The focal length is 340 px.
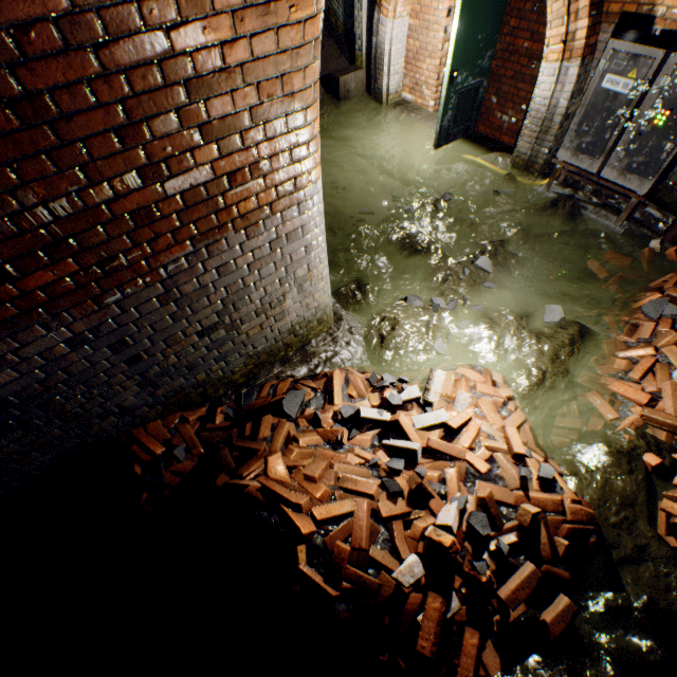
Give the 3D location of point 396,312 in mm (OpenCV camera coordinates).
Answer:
(639, -287, 3752)

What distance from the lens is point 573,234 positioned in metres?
4.70

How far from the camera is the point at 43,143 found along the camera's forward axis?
1326 mm

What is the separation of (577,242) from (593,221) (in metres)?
0.50

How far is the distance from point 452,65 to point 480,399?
198 inches

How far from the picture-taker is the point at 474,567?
237 cm

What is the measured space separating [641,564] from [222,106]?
4060mm

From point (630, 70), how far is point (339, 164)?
4.54m

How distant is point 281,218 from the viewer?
2301 mm

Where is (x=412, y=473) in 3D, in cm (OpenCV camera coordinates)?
(59, 109, 273)

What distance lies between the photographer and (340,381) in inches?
127

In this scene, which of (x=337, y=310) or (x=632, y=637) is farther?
(x=337, y=310)

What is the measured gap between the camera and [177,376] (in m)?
2.73

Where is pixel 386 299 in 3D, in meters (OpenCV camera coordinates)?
(0.61, -0.49, 4.32)

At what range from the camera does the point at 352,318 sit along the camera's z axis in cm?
402

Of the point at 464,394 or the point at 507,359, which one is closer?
the point at 464,394

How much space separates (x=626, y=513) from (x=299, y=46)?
12.7 feet

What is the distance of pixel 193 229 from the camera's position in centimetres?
197

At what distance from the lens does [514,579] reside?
235 cm

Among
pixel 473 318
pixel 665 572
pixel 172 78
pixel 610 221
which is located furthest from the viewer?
pixel 610 221

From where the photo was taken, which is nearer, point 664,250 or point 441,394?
point 441,394

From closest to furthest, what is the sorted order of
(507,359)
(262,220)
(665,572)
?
(262,220)
(665,572)
(507,359)

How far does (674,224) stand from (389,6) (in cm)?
576
